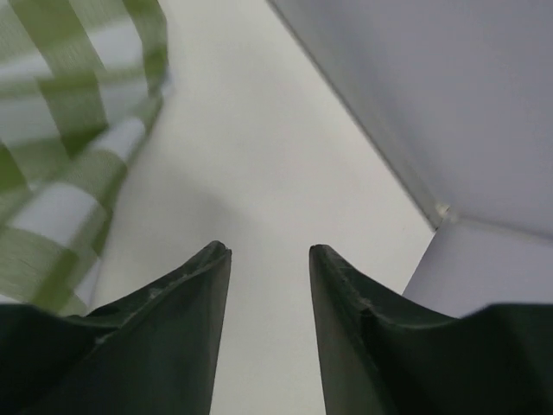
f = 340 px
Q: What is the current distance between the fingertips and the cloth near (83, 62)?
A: 142 millimetres.
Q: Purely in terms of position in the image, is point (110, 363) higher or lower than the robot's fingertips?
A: Lower.
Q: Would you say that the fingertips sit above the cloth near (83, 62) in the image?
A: No.
